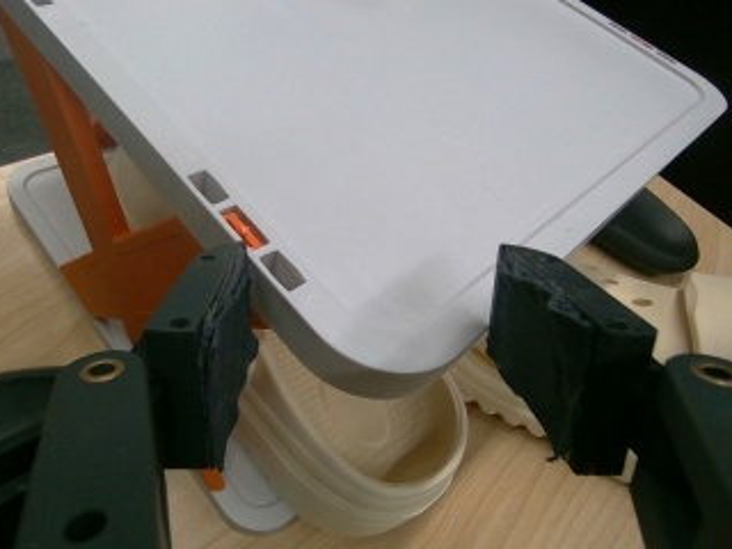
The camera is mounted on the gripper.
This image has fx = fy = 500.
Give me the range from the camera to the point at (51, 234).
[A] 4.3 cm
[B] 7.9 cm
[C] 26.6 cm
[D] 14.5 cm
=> C
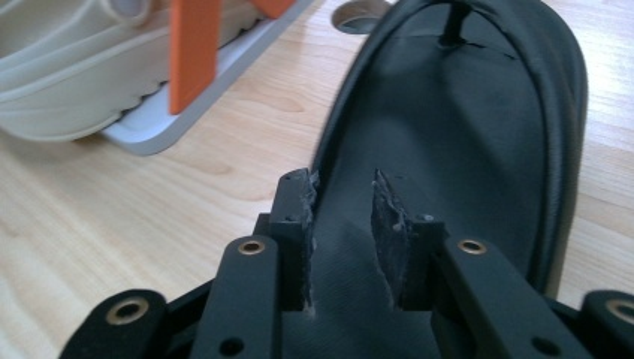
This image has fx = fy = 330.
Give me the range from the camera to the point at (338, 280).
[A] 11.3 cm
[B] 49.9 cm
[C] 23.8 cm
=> A
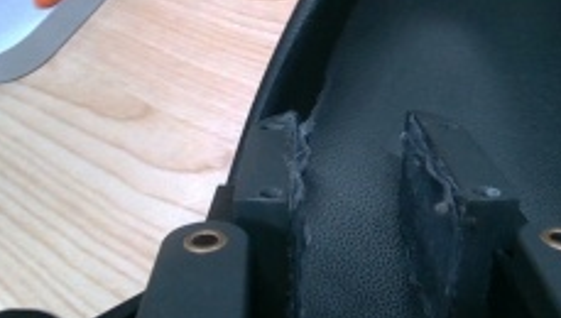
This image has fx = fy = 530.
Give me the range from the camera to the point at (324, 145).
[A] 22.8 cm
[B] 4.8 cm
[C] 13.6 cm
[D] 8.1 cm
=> C
